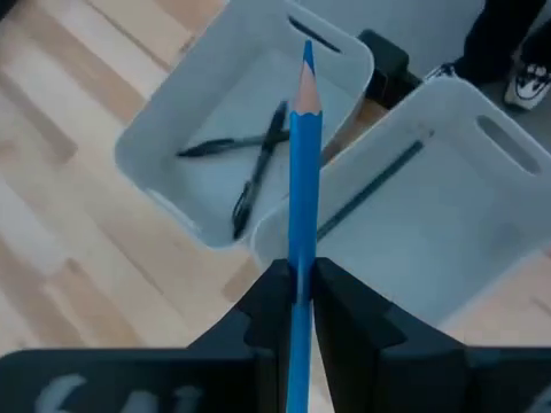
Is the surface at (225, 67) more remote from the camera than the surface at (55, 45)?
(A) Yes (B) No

B

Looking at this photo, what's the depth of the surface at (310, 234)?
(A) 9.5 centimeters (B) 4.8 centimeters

A

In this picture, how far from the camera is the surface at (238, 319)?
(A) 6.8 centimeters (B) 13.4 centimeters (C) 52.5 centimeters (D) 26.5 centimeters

A

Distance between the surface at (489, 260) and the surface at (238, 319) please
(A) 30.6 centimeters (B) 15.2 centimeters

A

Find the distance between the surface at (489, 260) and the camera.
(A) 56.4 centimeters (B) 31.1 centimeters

B

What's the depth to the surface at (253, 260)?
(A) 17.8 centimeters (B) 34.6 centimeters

B

